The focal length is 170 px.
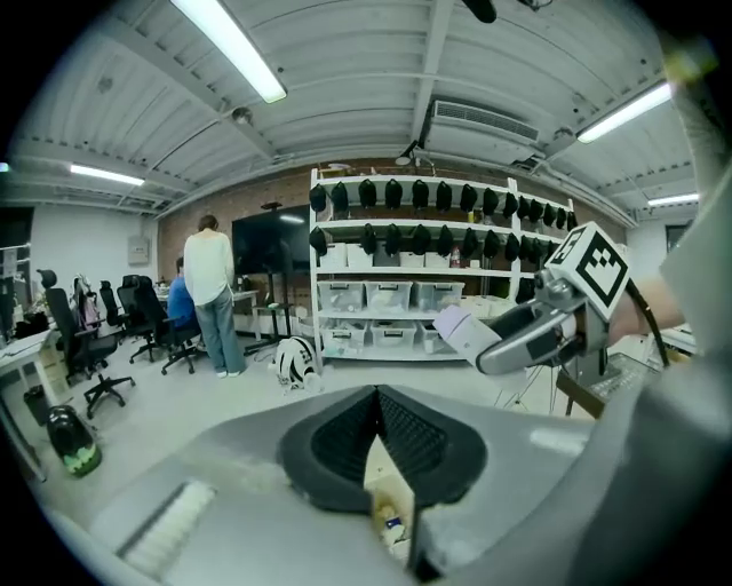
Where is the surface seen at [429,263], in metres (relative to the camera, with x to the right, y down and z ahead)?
(0.551, -0.335, 1.578)

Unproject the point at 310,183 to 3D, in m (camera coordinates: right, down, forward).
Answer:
(-0.828, -1.568, 2.021)

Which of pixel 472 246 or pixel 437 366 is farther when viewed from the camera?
pixel 437 366

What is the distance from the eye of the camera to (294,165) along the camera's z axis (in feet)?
6.32

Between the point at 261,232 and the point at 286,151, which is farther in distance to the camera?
the point at 286,151

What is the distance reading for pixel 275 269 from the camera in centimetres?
180.8

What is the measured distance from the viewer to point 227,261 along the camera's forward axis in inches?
51.10

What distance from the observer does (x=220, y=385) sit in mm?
1221

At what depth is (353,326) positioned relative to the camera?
1.77 m

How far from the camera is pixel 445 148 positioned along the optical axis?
1.61 meters

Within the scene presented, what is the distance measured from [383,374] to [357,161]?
102.43 inches

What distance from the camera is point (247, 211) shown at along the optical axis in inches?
83.78

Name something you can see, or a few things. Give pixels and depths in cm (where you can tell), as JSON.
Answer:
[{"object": "bin", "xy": [389, 503]}, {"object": "packet", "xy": [461, 329], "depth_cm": 15.6}]

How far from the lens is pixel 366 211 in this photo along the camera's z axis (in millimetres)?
1997

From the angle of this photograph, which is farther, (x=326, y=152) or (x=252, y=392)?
(x=326, y=152)

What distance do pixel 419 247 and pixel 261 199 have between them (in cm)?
237.5

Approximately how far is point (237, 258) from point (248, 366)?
4.340ft

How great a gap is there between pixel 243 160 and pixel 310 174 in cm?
131.9
